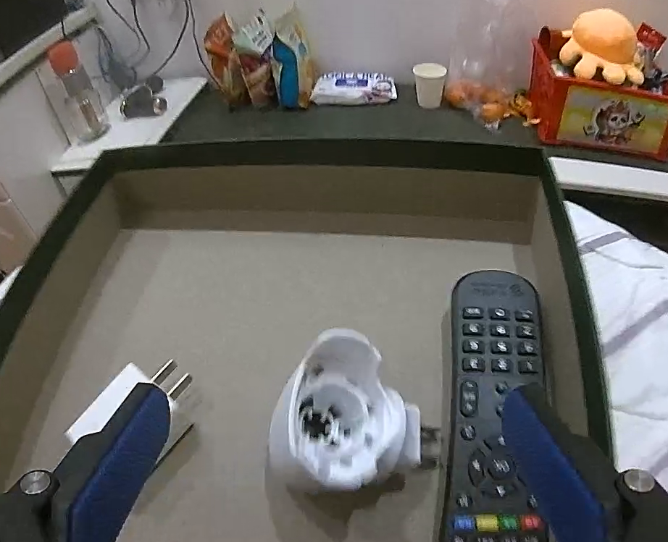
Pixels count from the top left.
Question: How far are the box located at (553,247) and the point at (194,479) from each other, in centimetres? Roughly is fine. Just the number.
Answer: 20

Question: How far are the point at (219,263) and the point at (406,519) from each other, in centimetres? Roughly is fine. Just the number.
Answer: 18

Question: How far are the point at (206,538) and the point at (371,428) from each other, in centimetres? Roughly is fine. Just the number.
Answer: 9

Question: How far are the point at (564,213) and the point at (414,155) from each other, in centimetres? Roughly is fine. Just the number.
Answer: 9

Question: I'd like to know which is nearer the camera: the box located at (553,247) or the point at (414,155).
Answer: box located at (553,247)

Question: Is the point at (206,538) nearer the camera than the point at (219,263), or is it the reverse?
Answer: point at (206,538)

